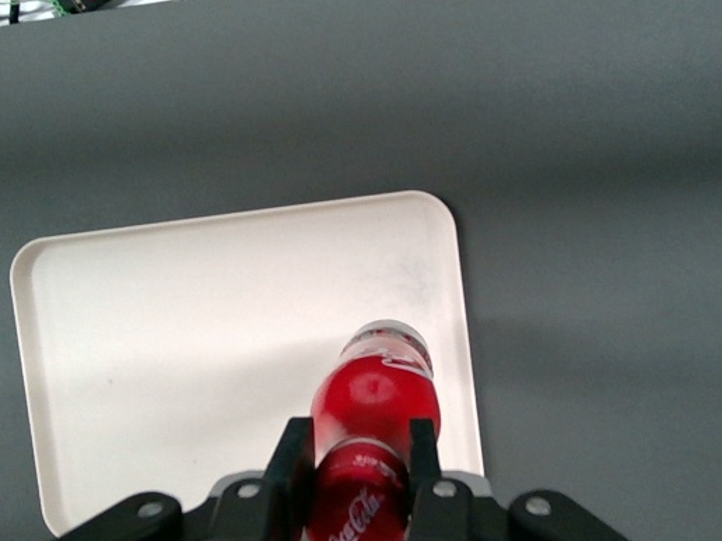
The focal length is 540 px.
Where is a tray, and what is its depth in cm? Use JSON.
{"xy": [186, 348], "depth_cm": 45.6}
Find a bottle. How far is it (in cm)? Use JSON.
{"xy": [374, 452], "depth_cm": 14.5}
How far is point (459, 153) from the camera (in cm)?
43.8
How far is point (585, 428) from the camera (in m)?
0.441
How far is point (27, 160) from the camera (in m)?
0.457
